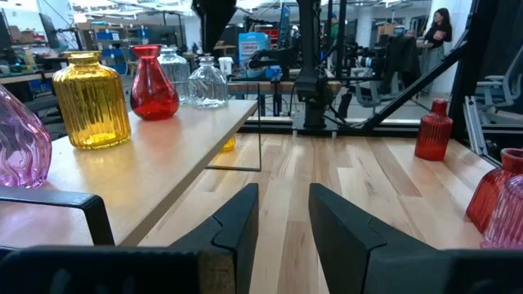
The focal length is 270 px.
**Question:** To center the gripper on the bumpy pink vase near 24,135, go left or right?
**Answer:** left

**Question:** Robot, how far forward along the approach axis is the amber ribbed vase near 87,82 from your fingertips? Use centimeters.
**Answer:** 15.7 cm

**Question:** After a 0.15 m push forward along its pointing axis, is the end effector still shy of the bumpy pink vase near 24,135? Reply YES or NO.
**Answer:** NO

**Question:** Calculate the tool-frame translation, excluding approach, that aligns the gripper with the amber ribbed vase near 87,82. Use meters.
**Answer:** 0.177 m to the left, 0.030 m up

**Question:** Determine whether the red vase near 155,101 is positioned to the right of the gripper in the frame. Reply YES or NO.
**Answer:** NO

